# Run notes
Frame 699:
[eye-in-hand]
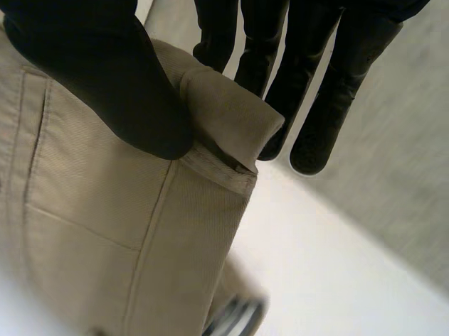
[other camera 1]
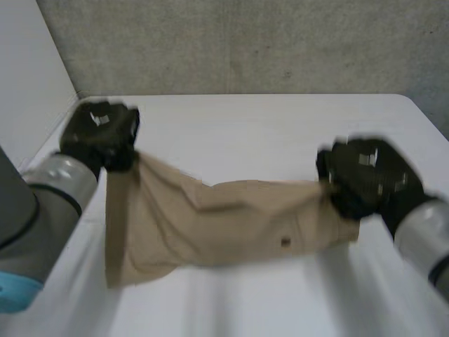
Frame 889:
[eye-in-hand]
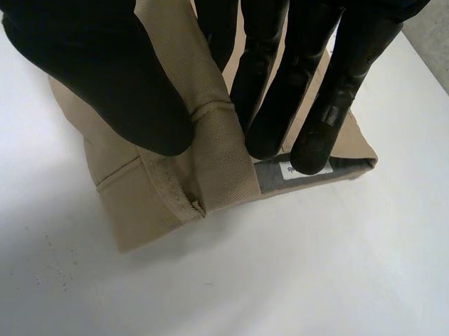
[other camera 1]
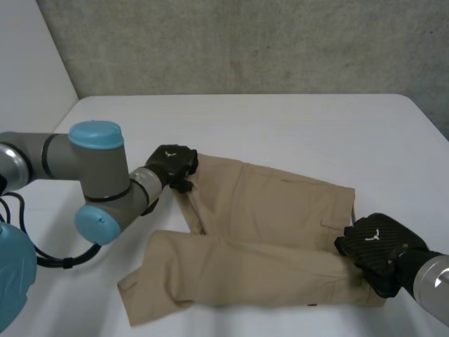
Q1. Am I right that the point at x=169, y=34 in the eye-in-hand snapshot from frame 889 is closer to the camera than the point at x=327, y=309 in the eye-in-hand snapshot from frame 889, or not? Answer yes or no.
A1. yes

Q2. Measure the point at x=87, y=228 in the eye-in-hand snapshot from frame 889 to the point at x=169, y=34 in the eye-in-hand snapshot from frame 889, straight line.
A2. 11.1 cm

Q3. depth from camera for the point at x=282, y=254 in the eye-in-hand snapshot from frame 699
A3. 44.6 cm

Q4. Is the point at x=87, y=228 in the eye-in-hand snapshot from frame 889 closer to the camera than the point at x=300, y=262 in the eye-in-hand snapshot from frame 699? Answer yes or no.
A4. yes

